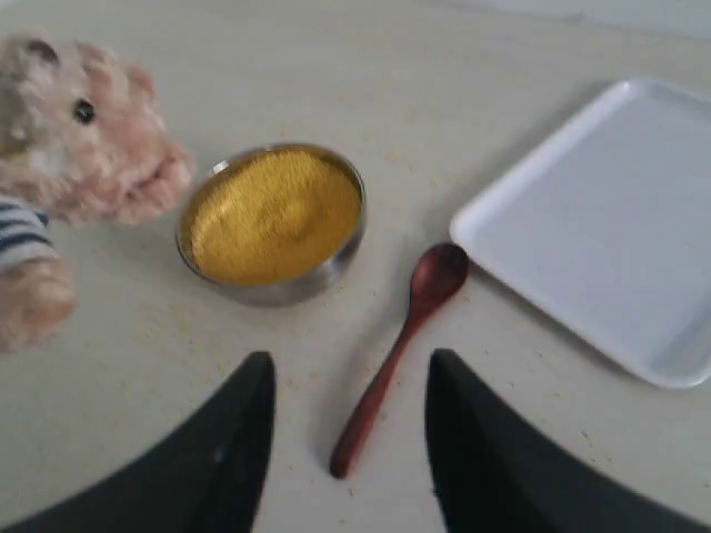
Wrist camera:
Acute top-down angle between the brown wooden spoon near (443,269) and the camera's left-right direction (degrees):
56
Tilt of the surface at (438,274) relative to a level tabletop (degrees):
10
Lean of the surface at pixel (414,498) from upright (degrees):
90
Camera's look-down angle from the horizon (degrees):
53
